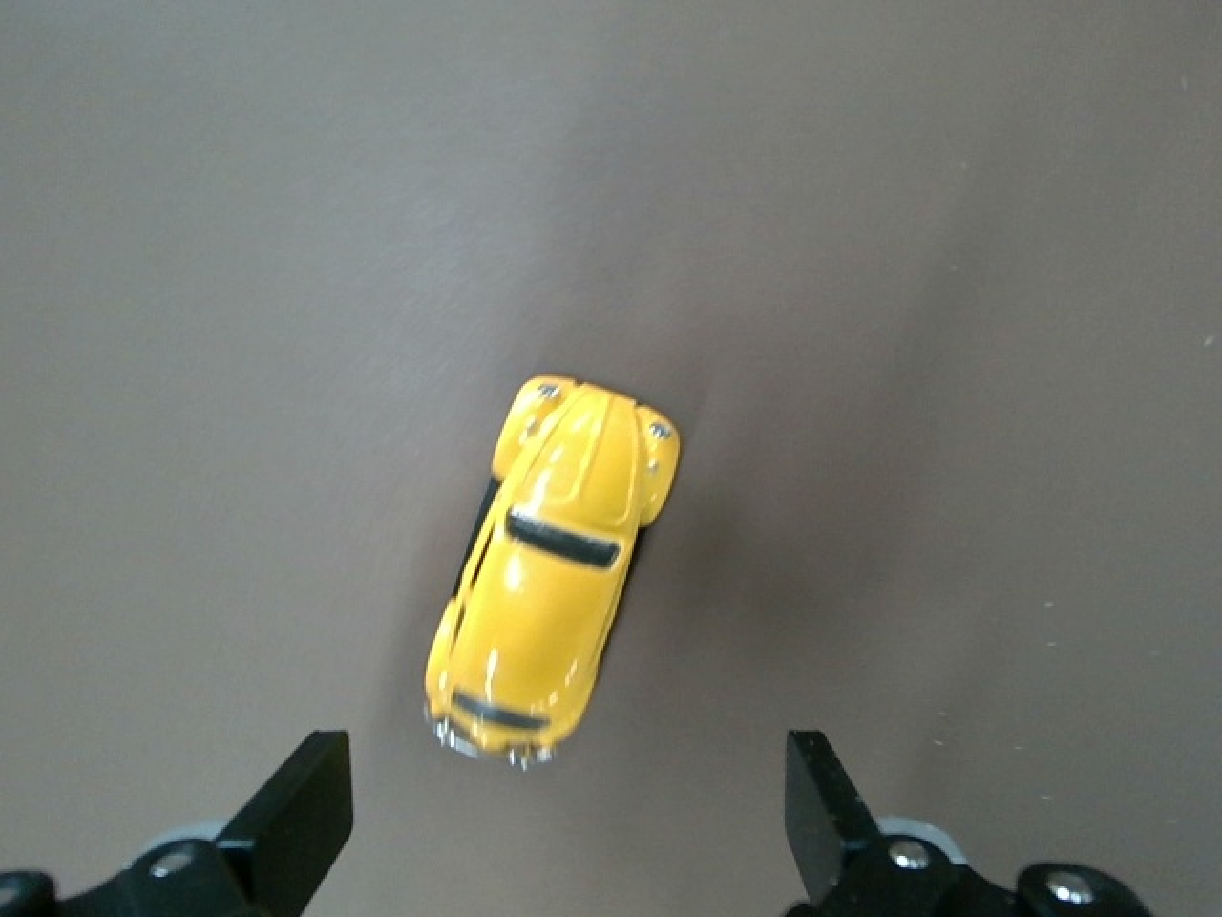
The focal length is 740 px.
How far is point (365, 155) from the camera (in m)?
0.203
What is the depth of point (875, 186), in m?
0.211
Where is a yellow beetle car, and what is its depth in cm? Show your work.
Pixel: (587, 457)
Edge pixels: (468, 546), (618, 602)
Size in pixels = sqrt((618 - 468)**2 + (602 - 546)**2) = 160 px
Real size ~ 4.3 cm
Distance = focal length * real size / size in pixels = 740 * 4.3 / 160 = 19.9 cm
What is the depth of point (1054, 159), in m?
0.212
